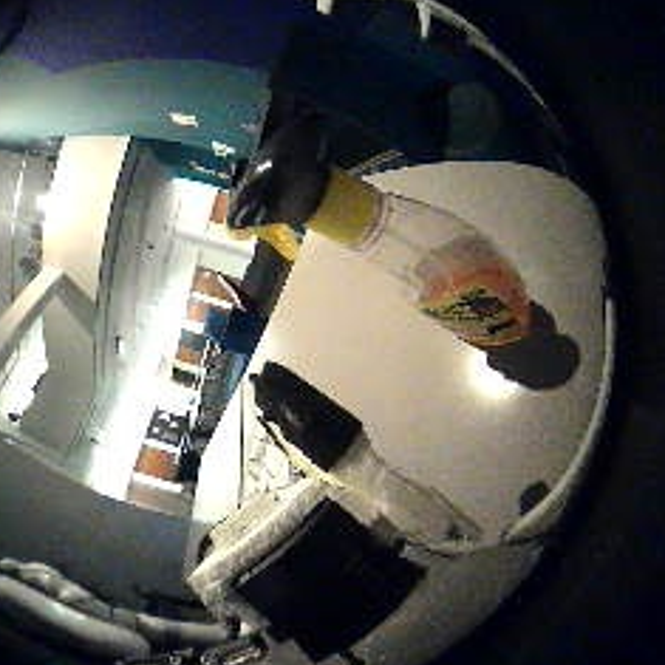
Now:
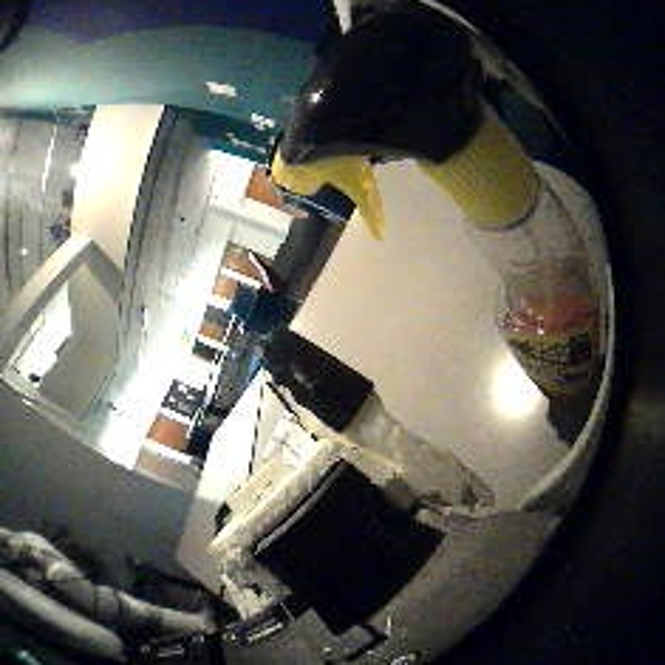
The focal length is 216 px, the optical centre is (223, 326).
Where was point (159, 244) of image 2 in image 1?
[130, 273]
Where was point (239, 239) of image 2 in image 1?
[206, 262]
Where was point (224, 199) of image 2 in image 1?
[190, 224]
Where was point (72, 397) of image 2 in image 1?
[54, 434]
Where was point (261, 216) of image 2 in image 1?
[227, 238]
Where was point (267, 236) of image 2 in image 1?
[234, 257]
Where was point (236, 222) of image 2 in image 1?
[202, 246]
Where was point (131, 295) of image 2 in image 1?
[105, 326]
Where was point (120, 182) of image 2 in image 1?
[88, 213]
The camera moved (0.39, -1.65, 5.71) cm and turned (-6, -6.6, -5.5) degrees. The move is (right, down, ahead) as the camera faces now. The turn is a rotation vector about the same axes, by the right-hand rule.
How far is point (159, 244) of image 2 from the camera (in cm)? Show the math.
Same point in image 1: (130, 273)
Lens distortion: small
Without the rotation = (130, 273) rotated by (6, 6.6, 5.5) degrees = (162, 243)
Disparity in x = 162 - 159 = 3 px, too small to triangulate
Depth by eye ≈ 406.7 cm
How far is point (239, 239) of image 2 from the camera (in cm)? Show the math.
Same point in image 1: (206, 262)
Lens distortion: small
Without the rotation = (206, 262) rotated by (6, 6.6, 5.5) degrees = (238, 236)
Disparity in y = 236 - 239 = -3 px, too small to triangulate
Depth by eye ≈ 542.6 cm
